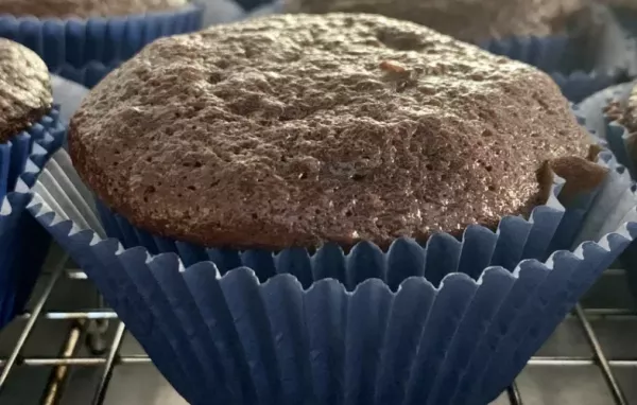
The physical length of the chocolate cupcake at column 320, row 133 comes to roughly 7cm.
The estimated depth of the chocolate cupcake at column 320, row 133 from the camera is 16cm.
